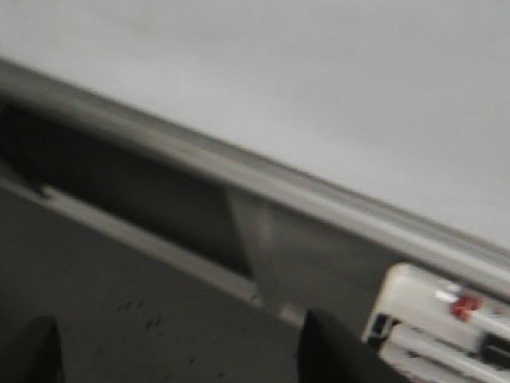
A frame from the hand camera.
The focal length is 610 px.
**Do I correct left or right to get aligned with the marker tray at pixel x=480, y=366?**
Right.

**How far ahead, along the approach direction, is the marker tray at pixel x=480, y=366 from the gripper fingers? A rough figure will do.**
19 cm.

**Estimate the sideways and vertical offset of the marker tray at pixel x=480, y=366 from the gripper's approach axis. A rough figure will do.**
17 cm to the right, 15 cm down.

